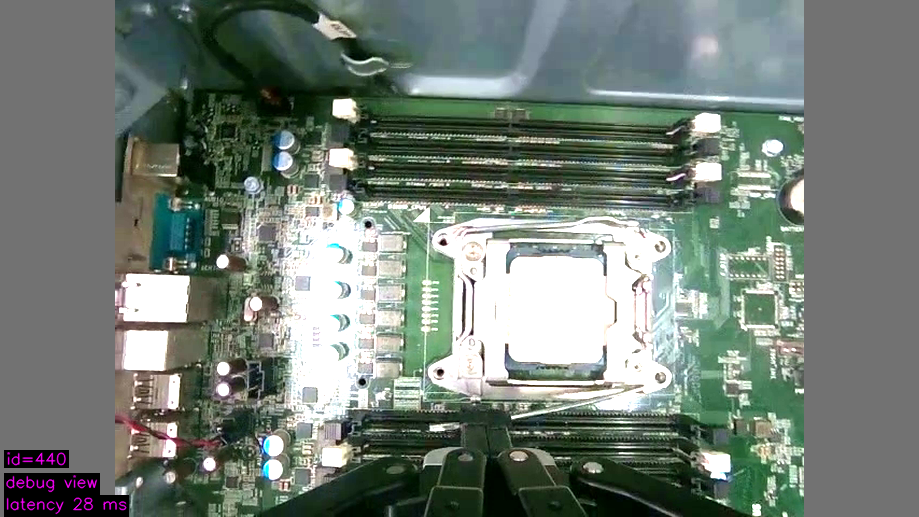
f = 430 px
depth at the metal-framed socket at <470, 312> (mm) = 178
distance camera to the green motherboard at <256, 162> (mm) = 185
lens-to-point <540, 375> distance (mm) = 181
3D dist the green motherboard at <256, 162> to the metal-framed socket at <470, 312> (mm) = 114
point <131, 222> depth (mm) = 157
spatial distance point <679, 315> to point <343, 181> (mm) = 153
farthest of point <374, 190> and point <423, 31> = point <374, 190>
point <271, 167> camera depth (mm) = 185
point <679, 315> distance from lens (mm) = 186
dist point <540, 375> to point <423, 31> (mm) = 141
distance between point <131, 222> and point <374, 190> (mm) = 91
